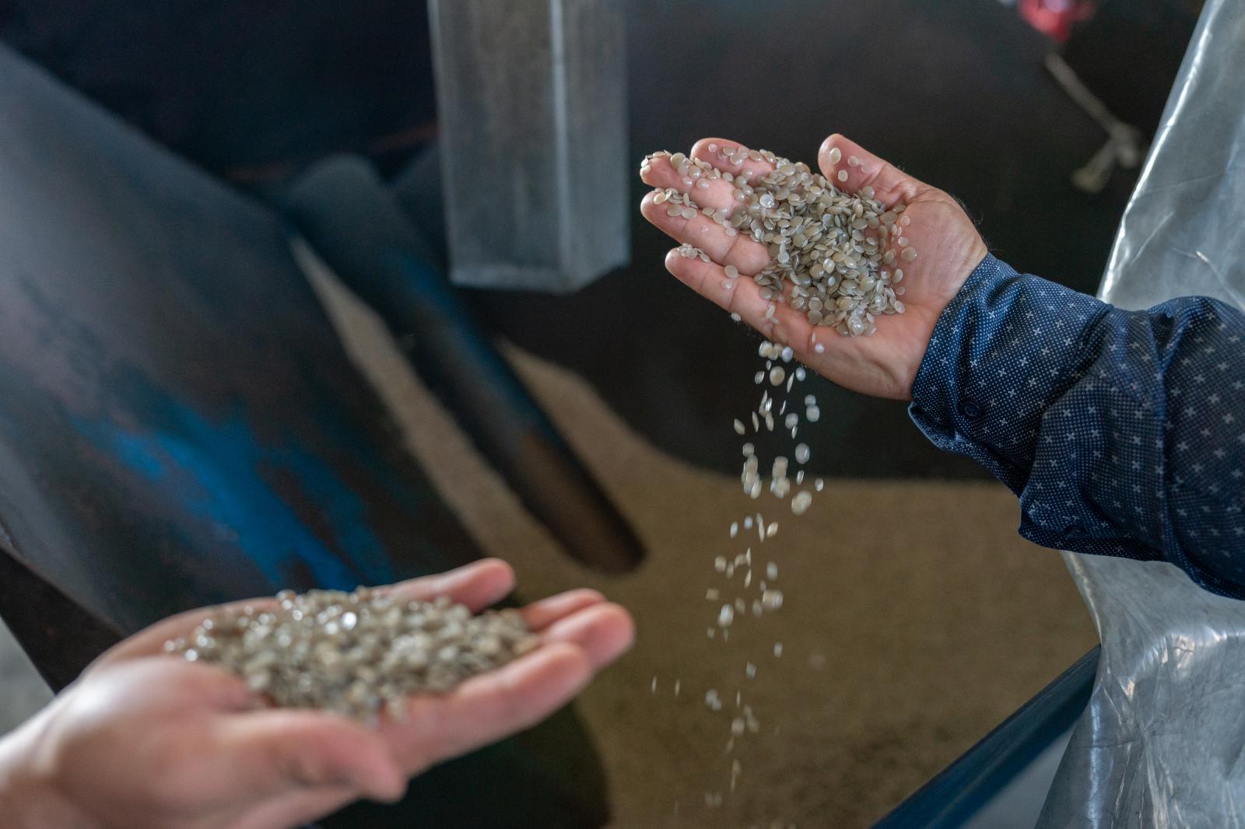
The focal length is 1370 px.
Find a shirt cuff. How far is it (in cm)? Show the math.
Pixel: (1001, 365)
Opposite edges: (959, 452), (1043, 280)
Apparent span = √((1043 − 959)² + (452 − 280)²) = 191 px
True span ≈ 10.5 cm
Distance = focal length × true span ÷ apparent span = 1370 × 10.5 ÷ 191 = 75.3 cm
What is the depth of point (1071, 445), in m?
0.701
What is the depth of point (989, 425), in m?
0.747
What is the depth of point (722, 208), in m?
0.823
